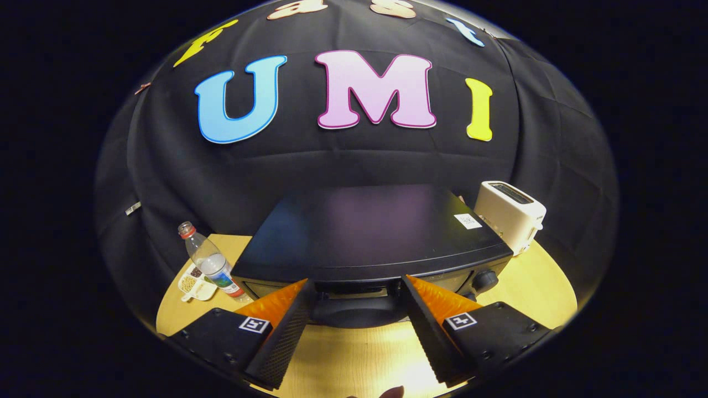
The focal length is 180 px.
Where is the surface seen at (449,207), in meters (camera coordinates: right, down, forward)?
(0.141, 0.001, 0.259)

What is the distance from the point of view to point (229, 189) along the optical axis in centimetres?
47.8

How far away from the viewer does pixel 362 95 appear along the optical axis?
41.2 cm

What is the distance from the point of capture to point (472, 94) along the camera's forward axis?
433 millimetres

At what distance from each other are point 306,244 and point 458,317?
171 mm

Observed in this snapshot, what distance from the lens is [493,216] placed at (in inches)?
15.35

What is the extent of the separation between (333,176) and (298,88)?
321mm

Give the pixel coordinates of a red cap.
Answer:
(187, 231)

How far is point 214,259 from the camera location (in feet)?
0.733

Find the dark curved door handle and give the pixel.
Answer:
(354, 316)

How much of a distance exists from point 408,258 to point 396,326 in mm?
191

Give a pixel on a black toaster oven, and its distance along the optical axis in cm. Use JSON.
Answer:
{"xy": [364, 231], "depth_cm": 21.4}

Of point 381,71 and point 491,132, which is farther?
point 491,132

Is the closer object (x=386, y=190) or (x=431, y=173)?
(x=386, y=190)

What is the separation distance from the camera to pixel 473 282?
6.85 inches

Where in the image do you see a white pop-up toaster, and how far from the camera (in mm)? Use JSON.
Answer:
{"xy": [511, 215], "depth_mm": 320}

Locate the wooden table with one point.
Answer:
[354, 359]

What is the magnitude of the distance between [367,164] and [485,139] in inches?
19.19

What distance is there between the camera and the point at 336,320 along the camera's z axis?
0.136 m

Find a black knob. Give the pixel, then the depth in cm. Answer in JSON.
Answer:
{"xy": [485, 279], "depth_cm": 16.1}

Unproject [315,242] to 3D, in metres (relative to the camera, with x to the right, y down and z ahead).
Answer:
(-0.049, 0.047, 0.198)

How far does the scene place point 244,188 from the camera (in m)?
0.486

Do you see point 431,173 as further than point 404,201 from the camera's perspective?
Yes
